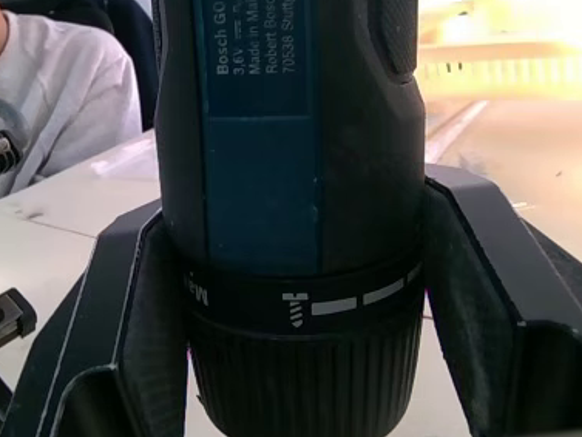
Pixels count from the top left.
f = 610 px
Measured in 3D, the distance from point 181,51 to point 386,362 is 5 centimeters.
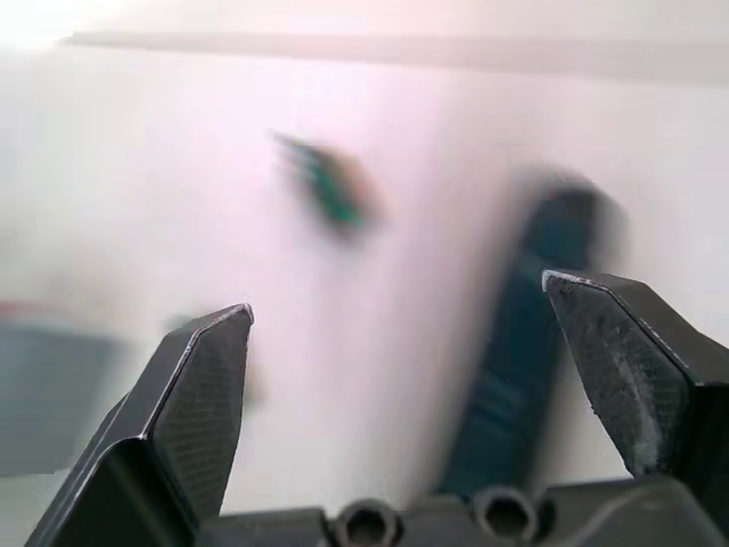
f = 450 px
Measured in 3D, the distance from point 169,466 to point 632,394 is 7 centimeters.
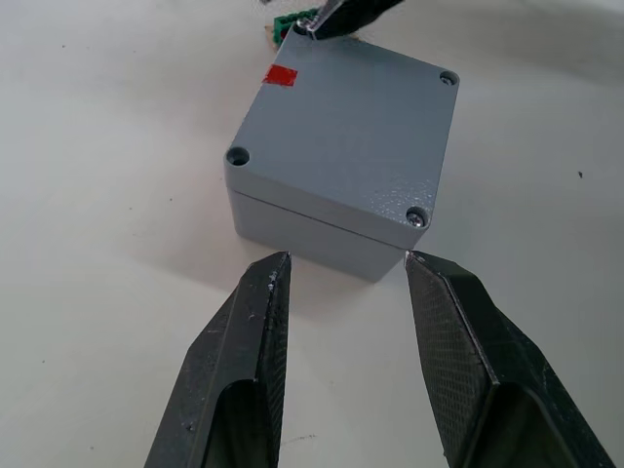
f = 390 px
Measured in 3D, the distance from point 156,265 to point 482,341 is 13 centimeters.
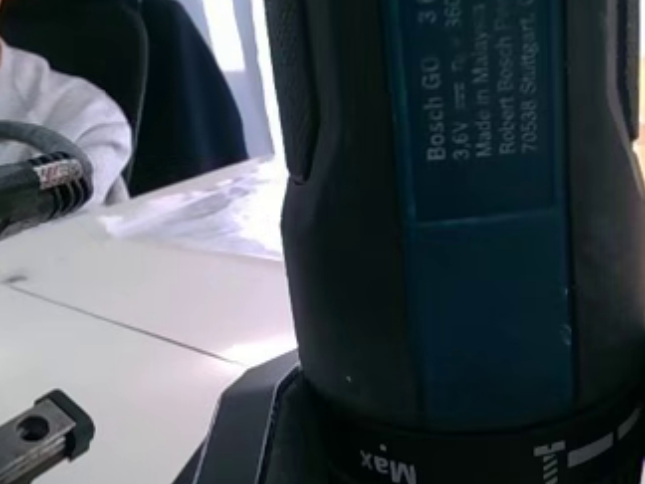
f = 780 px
Measured in 3D, the distance from point 80,437 to point 331,100 is 10 centimeters.
